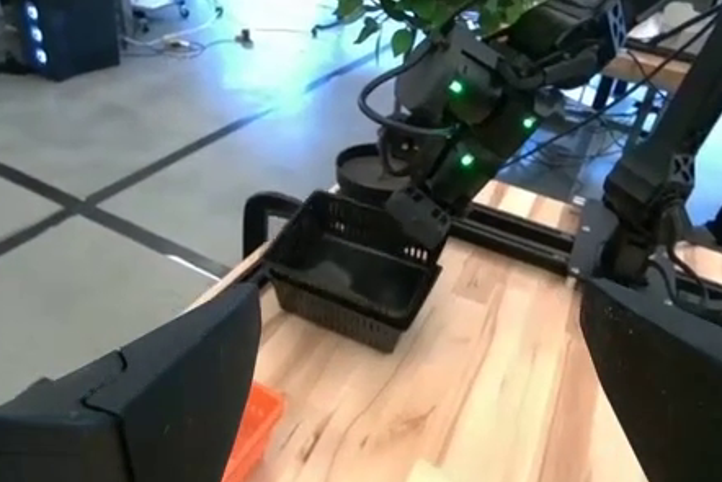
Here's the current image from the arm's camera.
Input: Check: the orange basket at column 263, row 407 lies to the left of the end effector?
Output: yes
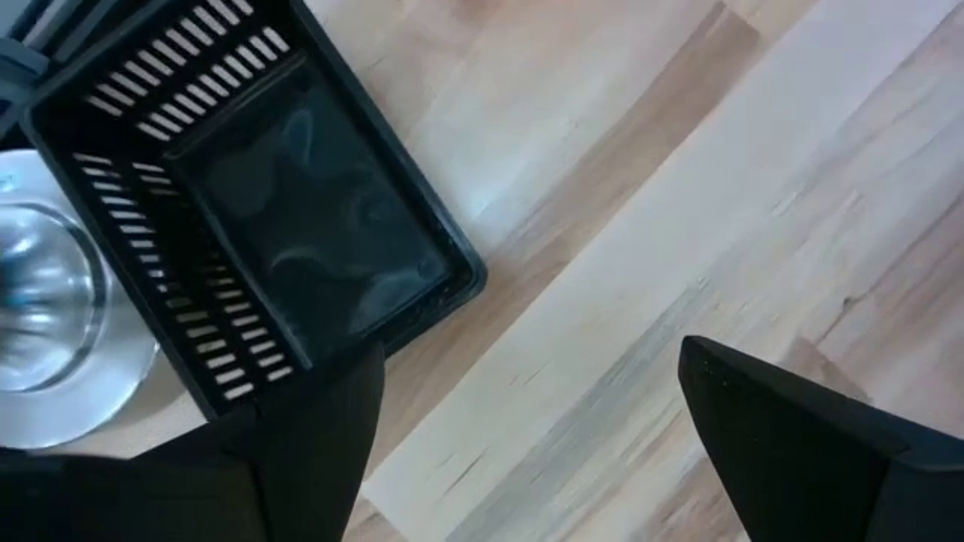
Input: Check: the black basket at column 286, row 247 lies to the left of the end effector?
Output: yes
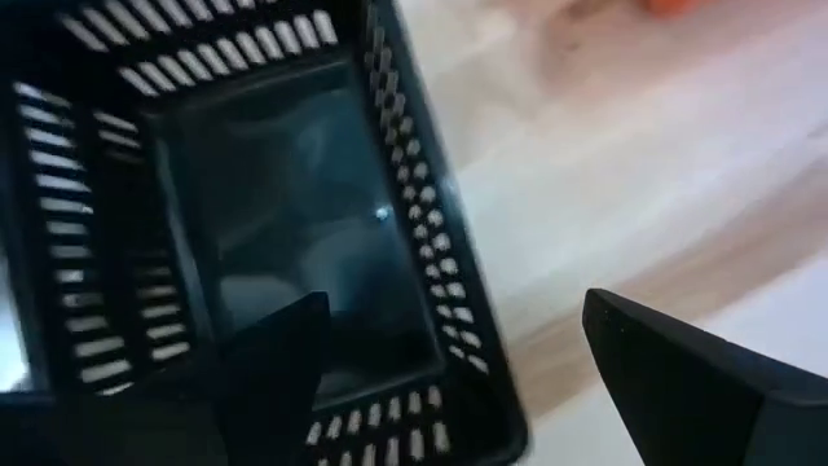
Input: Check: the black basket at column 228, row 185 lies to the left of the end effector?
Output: yes
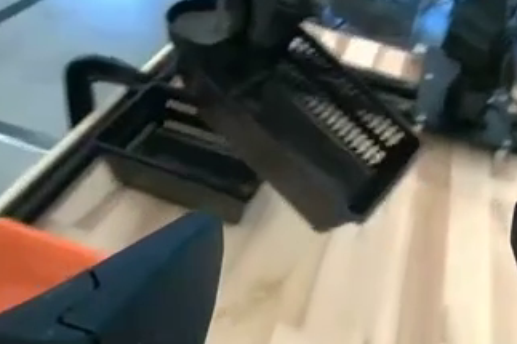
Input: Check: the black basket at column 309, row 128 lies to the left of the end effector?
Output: yes
